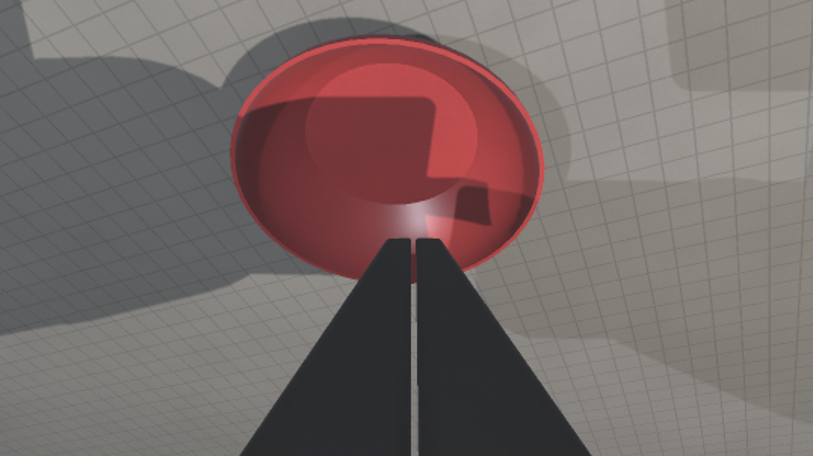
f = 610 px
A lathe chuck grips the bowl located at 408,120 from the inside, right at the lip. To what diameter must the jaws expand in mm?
Around 82 mm.
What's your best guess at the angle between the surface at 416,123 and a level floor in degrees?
Around 0°.
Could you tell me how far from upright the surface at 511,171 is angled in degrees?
Around 43°.
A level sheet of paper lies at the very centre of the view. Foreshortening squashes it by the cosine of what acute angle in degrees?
Around 44°.
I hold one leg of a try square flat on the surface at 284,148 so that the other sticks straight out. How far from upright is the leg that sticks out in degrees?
Around 40°.
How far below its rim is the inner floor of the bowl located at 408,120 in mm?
Around 19 mm.
